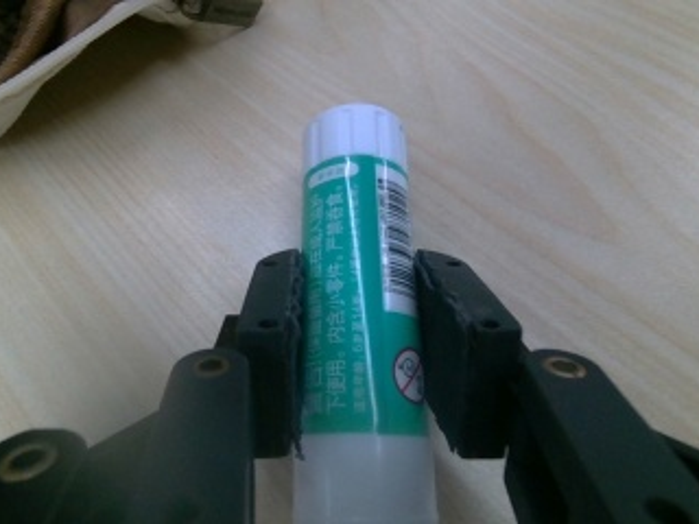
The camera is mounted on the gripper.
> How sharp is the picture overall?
It is a little soft and grainy, so the small print is hard to read.
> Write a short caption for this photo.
A black gripper holds a green and white glue stick over a pale wood-grain surface.
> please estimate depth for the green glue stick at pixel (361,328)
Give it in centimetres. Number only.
8.4
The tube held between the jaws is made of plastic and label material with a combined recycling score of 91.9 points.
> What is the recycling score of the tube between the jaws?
91.9 points
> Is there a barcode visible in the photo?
Yes, there is.
